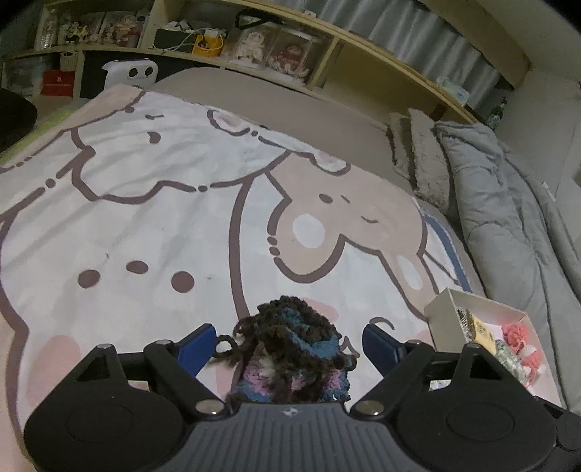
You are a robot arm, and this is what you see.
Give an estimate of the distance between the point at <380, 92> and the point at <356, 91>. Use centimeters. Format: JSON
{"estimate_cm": 11.8}

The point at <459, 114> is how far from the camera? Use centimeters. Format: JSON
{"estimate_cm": 89.1}

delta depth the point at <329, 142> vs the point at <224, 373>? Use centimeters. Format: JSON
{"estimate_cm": 45.4}

